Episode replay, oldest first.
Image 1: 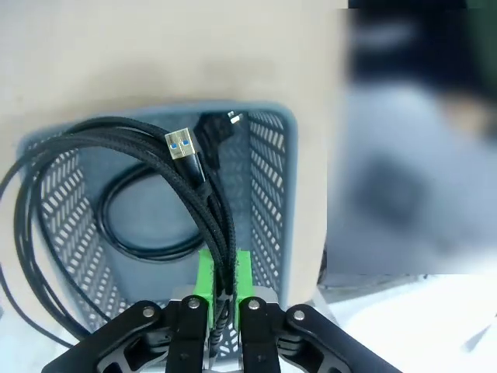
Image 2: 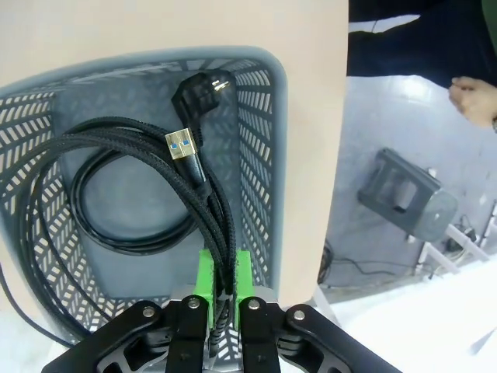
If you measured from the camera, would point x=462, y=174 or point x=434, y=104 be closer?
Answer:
point x=434, y=104
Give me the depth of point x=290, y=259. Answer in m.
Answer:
0.384 m
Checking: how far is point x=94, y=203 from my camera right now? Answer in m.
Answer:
0.291 m
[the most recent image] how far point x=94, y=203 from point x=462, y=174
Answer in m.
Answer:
2.052 m
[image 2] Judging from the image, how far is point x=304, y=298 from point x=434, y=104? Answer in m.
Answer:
1.442 m
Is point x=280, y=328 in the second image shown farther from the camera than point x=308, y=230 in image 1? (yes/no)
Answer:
no
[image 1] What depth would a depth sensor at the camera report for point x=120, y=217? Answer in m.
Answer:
0.331 m
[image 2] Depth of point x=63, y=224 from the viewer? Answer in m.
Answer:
0.262 m
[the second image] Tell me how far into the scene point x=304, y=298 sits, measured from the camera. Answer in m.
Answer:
0.423 m
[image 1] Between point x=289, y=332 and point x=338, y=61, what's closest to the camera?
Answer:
point x=289, y=332
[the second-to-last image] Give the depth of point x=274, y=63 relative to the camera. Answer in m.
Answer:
0.301 m
